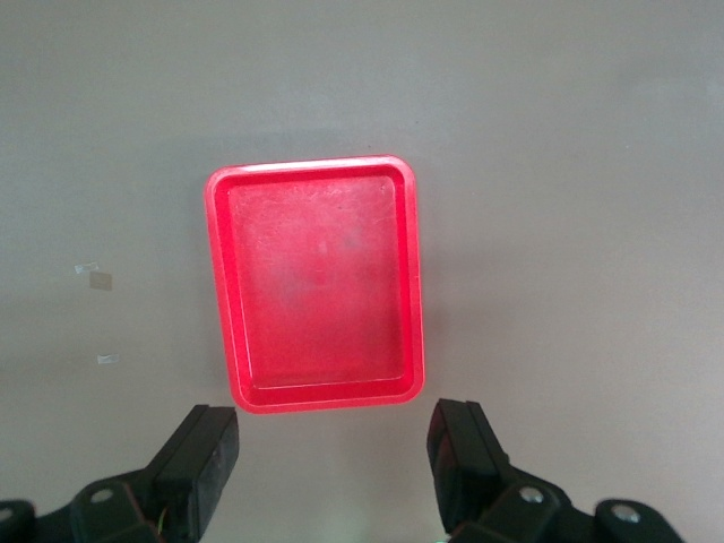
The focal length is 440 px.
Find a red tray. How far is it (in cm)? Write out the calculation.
Position in the image: (413, 204)
Endpoints: (308, 162), (325, 409)
Apparent size = √((325 − 308)² + (409 − 162)²) = 248 px
True size ≈ 33.1 cm
Distance from the camera = focal length × true size ÷ apparent size = 440 × 33.1 ÷ 248 = 58.7 cm
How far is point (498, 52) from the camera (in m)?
0.546
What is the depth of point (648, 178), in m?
0.580
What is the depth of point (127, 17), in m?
0.530
